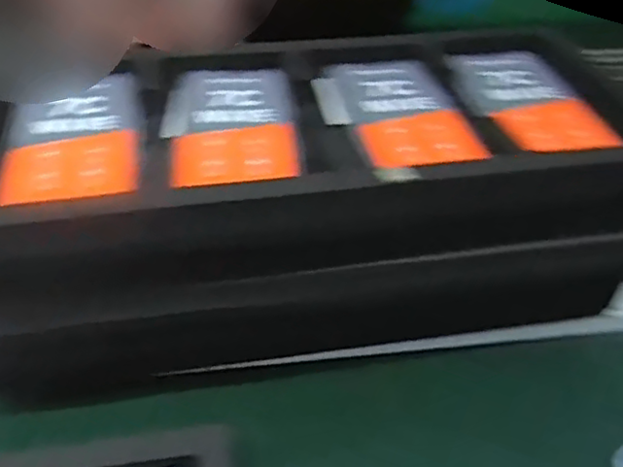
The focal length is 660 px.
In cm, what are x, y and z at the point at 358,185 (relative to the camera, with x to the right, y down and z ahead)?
(2.7, -2.8, 38.6)

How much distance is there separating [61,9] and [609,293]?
695 millimetres

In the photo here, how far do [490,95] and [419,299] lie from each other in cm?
16.7

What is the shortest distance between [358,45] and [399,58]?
3.7 cm

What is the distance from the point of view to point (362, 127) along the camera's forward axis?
0.467 m

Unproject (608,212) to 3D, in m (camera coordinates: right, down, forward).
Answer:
(0.199, -0.014, 0.444)

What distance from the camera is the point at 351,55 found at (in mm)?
541

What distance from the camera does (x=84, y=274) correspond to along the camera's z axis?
0.382m

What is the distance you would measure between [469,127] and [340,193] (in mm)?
141

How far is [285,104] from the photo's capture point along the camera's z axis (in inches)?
19.28

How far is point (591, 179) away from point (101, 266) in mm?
303

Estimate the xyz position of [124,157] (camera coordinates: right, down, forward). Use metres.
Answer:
(-0.119, -0.049, 0.423)

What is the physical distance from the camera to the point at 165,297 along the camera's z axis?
16.16 inches

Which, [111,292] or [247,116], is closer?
[111,292]

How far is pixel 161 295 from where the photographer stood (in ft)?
1.341

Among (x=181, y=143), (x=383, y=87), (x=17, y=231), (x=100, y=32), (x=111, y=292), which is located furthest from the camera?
(x=100, y=32)

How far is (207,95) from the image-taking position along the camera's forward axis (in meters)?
0.489

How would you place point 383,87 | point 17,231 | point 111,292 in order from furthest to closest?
point 383,87
point 111,292
point 17,231

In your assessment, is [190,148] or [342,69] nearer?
[190,148]

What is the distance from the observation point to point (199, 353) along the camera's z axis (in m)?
0.467

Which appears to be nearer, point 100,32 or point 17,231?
point 17,231

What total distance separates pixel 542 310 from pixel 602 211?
107mm

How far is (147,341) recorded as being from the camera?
0.448 metres
